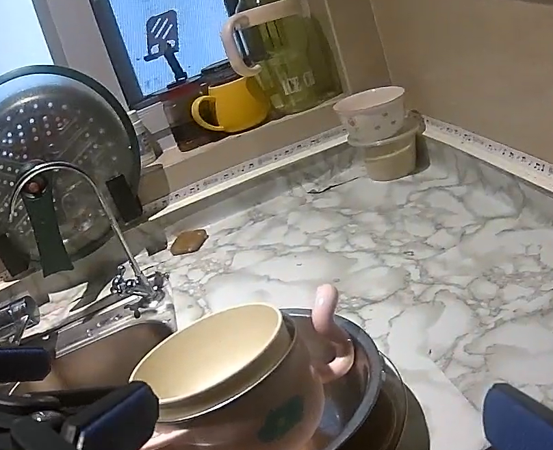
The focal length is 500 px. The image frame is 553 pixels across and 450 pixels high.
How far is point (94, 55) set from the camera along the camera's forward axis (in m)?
0.821

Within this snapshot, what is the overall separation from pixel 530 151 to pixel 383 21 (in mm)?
364

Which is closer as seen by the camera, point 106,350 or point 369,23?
point 106,350

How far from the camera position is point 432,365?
1.362 feet

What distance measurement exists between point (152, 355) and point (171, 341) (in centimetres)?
2.0

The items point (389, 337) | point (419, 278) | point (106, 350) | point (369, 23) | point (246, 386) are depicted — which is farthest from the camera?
point (369, 23)

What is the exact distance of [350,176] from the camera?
85.6 centimetres

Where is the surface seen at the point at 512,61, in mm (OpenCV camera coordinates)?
(261, -190, 511)

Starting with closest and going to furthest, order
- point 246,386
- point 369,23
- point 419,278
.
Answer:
point 246,386, point 419,278, point 369,23

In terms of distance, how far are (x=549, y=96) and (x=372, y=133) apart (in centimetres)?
31.4

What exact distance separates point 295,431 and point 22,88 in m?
0.659

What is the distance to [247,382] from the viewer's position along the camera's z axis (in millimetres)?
278

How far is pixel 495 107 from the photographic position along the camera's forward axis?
0.583 metres

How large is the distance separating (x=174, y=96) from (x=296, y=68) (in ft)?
0.680

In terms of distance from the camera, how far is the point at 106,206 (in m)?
0.668

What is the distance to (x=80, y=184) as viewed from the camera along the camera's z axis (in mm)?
758

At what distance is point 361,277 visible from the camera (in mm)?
575

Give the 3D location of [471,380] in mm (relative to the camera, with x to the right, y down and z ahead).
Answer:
(160, 127, 384)

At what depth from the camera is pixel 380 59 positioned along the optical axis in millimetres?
836

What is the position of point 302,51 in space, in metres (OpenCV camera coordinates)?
(0.040, -0.293, 0.823)

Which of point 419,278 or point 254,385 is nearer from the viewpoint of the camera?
point 254,385

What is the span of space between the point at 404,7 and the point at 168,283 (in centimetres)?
54.0

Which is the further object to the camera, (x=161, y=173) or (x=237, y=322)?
(x=161, y=173)
